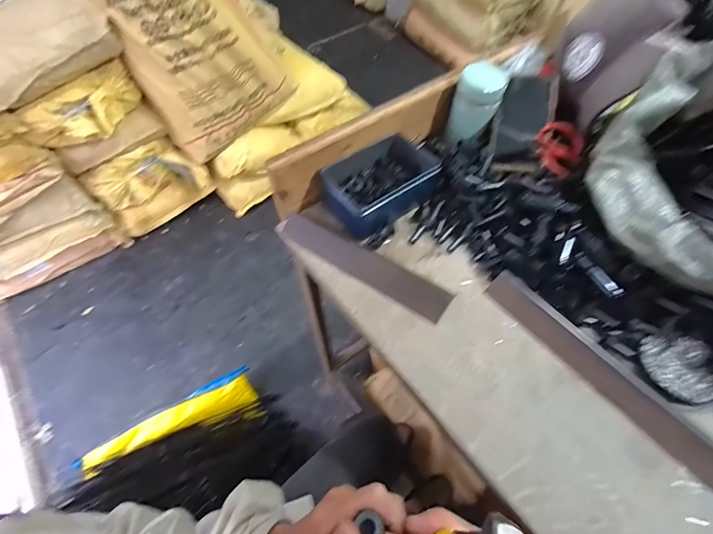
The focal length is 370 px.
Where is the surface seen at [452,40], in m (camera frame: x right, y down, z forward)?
(0.604, -1.431, 2.327)

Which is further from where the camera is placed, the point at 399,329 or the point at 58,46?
the point at 58,46

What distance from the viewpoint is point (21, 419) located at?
1.192m

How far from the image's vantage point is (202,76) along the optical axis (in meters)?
1.253

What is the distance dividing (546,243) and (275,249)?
1186 millimetres

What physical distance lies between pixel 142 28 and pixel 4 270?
3.207 ft

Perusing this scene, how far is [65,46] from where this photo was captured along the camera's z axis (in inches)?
41.74

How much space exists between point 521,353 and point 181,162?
1506 mm

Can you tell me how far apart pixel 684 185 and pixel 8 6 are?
1.576 metres

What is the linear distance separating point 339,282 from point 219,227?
1.299 m

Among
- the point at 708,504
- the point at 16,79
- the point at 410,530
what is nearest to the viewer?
the point at 410,530

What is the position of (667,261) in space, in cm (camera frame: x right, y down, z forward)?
(33.0, -0.6, 39.2)

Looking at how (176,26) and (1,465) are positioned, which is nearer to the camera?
(176,26)

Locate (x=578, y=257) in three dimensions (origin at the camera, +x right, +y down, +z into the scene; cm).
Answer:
(26.5, -1.2, 44.1)

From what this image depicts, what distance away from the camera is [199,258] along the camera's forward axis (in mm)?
1581

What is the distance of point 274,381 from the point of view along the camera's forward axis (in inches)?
48.70

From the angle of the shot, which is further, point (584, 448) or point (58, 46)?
point (58, 46)

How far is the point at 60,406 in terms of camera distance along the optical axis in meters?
1.213

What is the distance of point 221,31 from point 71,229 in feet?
2.978

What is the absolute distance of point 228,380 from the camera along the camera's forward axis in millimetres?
1157

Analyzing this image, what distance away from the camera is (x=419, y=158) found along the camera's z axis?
556 millimetres

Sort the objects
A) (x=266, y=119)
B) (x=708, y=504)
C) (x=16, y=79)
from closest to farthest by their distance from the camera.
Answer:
(x=708, y=504) → (x=16, y=79) → (x=266, y=119)

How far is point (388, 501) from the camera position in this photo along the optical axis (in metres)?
0.246
